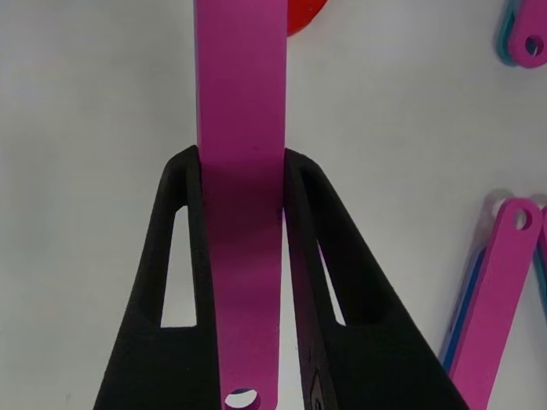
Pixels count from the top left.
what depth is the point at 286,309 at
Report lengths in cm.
The depth is 21.8 cm.
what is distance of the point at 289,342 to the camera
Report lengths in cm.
22.0 cm or so.
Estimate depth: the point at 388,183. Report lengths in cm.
That's 23.1 cm.
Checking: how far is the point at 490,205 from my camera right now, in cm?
The camera is 24.5 cm from the point at 490,205.
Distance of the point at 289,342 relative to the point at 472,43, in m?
It's about 0.158 m.
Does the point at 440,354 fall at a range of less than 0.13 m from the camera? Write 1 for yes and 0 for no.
0
